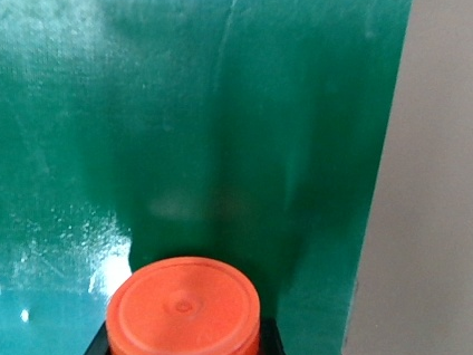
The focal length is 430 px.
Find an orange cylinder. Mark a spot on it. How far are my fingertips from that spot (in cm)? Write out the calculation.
Where the fingertips would meet: at (190, 341), depth: about 16.4 cm
Orange cylinder: at (183, 346), depth: about 11.3 cm
Ahead = object depth - fingertip depth = 11.3 - 16.4 = -5.1 cm
Right of the fingertips: about 0.1 cm
Down from the fingertips: about -1.8 cm
Distance = sqrt(ahead^2 + right^2 + down^2) = sqrt((-5.1)^2 + 0.1^2 + (-1.8)^2) = 5.4 cm
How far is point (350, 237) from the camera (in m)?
0.16
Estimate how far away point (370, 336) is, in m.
0.26
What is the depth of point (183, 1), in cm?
12.9
